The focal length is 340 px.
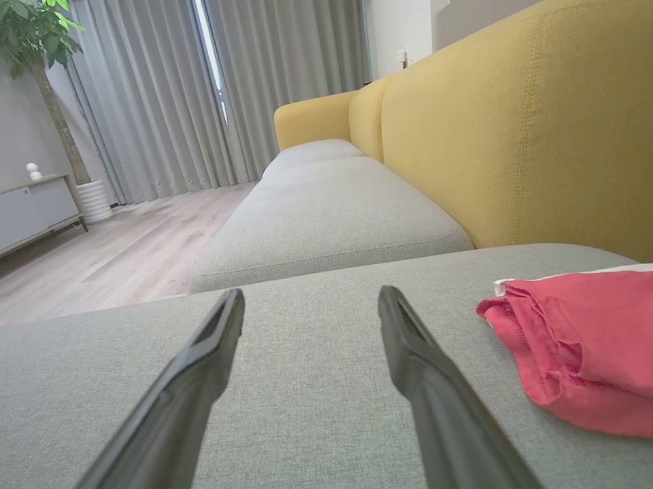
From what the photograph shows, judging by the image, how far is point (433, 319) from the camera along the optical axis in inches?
12.37

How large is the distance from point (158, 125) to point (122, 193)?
86.2cm

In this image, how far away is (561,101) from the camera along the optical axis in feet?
1.626

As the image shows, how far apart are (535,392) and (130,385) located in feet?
1.034

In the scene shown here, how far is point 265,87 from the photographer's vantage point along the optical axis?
3.349 metres

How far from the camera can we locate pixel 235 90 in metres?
3.347

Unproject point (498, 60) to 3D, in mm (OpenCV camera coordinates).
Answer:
(271, -292, 564)

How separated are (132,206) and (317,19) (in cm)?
255.5

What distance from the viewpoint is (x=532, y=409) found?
8.33 inches

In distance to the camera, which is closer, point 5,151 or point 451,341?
point 451,341

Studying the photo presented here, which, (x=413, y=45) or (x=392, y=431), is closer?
(x=392, y=431)

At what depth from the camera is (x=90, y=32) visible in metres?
3.101

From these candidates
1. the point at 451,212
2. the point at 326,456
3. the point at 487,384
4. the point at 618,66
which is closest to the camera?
the point at 326,456

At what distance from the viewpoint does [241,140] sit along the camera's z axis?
137.83 inches

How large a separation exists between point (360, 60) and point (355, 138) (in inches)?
55.09

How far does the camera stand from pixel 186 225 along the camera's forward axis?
2.325 metres

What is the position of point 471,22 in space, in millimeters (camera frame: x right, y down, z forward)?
(519, -800, 1283)

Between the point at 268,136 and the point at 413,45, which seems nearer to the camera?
the point at 413,45

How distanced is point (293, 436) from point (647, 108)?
0.636 m

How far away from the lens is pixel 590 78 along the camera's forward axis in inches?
19.04

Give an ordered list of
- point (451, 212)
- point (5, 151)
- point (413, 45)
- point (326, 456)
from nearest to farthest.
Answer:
point (326, 456)
point (451, 212)
point (413, 45)
point (5, 151)

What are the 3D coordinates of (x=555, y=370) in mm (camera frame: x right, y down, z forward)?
(141, 78, 206)

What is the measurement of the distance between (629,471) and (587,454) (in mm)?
19
